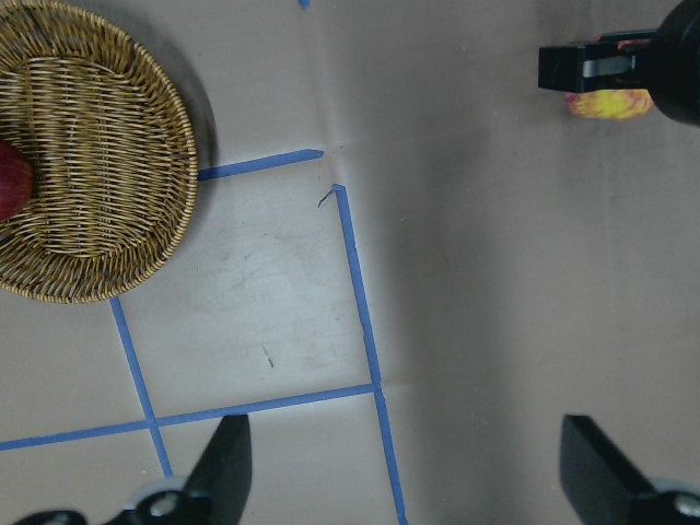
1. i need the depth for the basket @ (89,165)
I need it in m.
0.463
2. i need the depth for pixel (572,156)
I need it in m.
0.459
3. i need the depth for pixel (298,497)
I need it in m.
0.559
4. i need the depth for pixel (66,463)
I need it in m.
0.553
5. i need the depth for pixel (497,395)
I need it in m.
0.523
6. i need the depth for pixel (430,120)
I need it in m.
0.453
